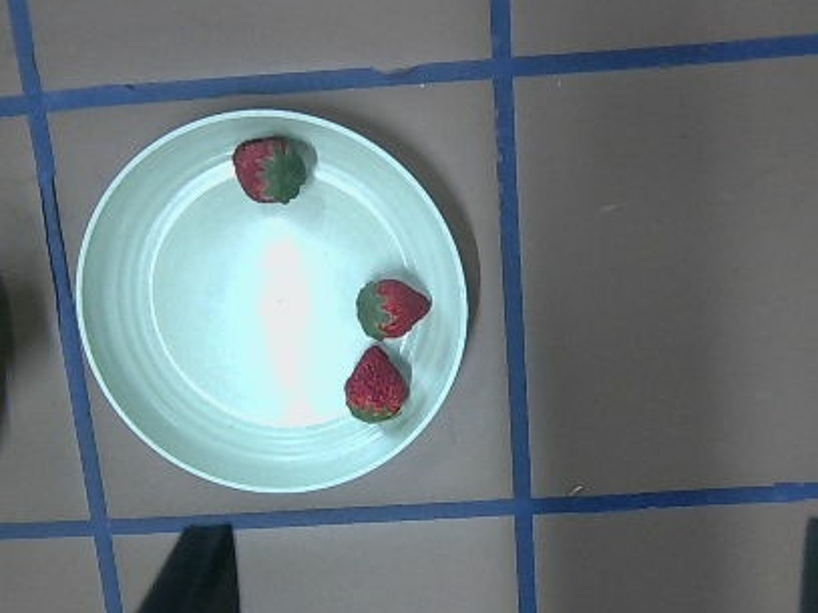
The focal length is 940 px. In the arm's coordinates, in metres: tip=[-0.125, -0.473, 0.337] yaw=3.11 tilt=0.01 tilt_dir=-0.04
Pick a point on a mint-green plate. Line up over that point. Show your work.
Mint-green plate: pixel (222, 334)
Where the gripper would land: (496, 254)
Gap right in the picture ≈ -0.145 m
Gap up in the picture ≈ -0.040 m
Picture right, in the arm's axes = (cos(yaw), sin(yaw)) = (cos(3.11), sin(3.11)) = (-1.000, 0.032)
Picture up, in the arm's axes = (-sin(yaw), cos(yaw)) = (-0.032, -1.000)
Move = gap right * picture right + gap up * picture up = -0.145 * (-1.000, 0.032) + (-0.040) * (-0.032, -1.000) = (0.146, 0.035) m
Goal = tip + move = (-0.125, -0.473) + (0.146, 0.035) = (0.021, -0.438) m
Length of the move = sqrt(0.146^2 + 0.035^2) = 0.150 m
Lined up already (within 0.02 m)? 0.150 >= 0.02, so no
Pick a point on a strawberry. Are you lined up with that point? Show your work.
Strawberry: pixel (374, 386)
Where the gripper would land: (496, 254)
Gap right in the picture ≈ -0.062 m
Gap up in the picture ≈ -0.062 m
Picture right, in the arm's axes = (cos(yaw), sin(yaw)) = (cos(3.11), sin(3.11)) = (-1.000, 0.032)
Picture up, in the arm's axes = (-sin(yaw), cos(yaw)) = (-0.032, -1.000)
Move = gap right * picture right + gap up * picture up = -0.062 * (-1.000, 0.032) + (-0.062) * (-0.032, -1.000) = (0.064, 0.060) m
Goal = tip + move = (-0.125, -0.473) + (0.064, 0.060) = (-0.061, -0.413) m
Length of the move = sqrt(0.064^2 + 0.060^2) = 0.088 m
Lined up (within 0.02 m)? 0.088 >= 0.02, so no
